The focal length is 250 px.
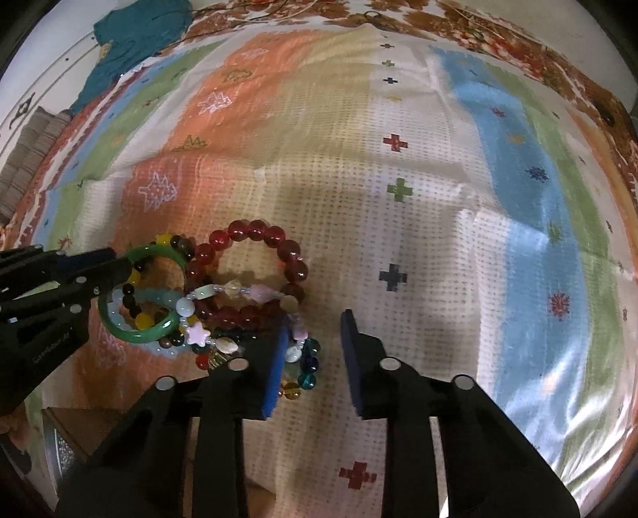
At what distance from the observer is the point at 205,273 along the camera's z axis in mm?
136

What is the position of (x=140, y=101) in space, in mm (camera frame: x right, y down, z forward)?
(-290, -260, 253)

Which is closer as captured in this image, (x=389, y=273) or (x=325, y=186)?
(x=389, y=273)

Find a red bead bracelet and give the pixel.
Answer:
(255, 232)

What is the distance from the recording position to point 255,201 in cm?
16.0

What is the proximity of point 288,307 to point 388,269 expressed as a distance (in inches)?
2.35

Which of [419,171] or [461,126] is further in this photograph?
[461,126]

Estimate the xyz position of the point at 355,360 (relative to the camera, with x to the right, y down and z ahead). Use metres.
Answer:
(0.014, 0.037, 0.085)

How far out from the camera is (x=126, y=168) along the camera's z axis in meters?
0.178

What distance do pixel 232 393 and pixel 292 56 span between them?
1.200ft

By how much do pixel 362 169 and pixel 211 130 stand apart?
0.156 m

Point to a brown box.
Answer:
[91,422]

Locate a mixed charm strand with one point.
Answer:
(199, 332)

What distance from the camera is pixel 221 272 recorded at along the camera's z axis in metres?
0.145

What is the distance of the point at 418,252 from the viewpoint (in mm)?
136

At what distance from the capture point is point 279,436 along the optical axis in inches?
4.25

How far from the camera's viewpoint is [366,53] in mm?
237

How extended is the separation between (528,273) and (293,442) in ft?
0.605

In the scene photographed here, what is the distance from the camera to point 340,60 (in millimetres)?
233

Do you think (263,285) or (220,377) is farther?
(263,285)
